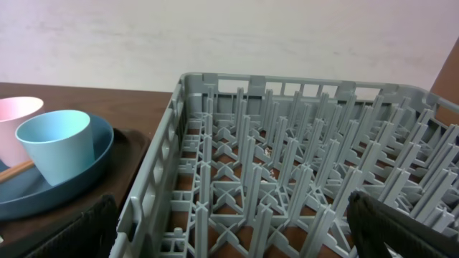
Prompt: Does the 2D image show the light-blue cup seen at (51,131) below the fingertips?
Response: no

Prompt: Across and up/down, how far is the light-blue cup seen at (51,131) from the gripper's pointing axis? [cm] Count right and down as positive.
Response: [-23.3, 5.9]

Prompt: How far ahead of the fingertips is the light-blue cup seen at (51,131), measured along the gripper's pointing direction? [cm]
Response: 20.1

